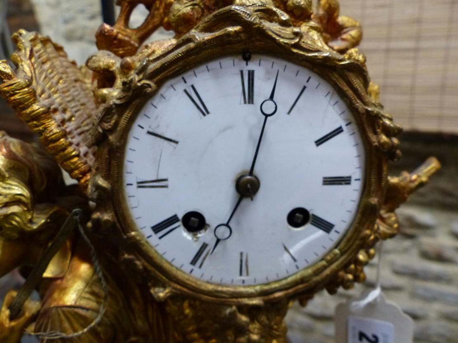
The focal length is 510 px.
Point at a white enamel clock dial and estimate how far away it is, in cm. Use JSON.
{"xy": [223, 152], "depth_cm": 19.6}
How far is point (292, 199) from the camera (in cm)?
20.1
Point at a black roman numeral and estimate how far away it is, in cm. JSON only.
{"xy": [248, 87], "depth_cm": 19.4}
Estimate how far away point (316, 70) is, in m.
0.196
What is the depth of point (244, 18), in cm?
18.7
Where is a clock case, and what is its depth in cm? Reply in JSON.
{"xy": [197, 52], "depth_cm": 19.0}
